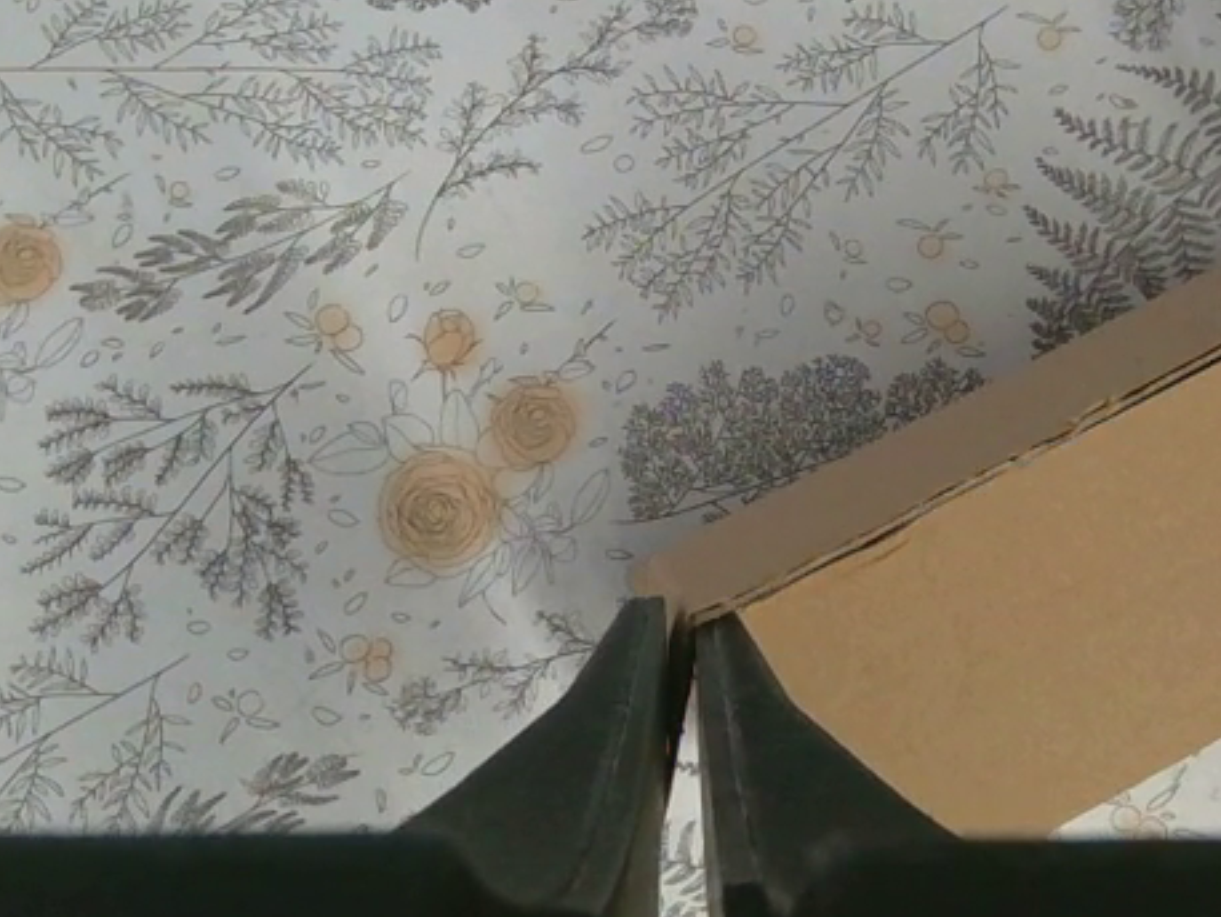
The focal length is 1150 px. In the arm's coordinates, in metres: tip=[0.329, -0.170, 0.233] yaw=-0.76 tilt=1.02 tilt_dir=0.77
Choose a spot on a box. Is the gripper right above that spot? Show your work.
Box: pixel (1070, 574)
Going straight down, the gripper lands at: (652, 634)
Error right in the picture ≈ 0.065 m
Error up in the picture ≈ 0.009 m
Picture right, in the arm's axes = (cos(yaw), sin(yaw)) = (cos(-0.76), sin(-0.76)) = (0.725, -0.689)
Picture up, in the arm's axes = (-sin(yaw), cos(yaw)) = (0.689, 0.725)
Move = error right · picture right + error up · picture up = 0.065 · (0.725, -0.689) + 0.009 · (0.689, 0.725) = (0.053, -0.038) m
Target = tip + move = (0.329, -0.170) + (0.053, -0.038) = (0.382, -0.208) m
Length of the move = √(0.053² + (-0.038)²) = 0.065 m
Lined up (within 0.02 m)? 0.065 ≥ 0.02, so no
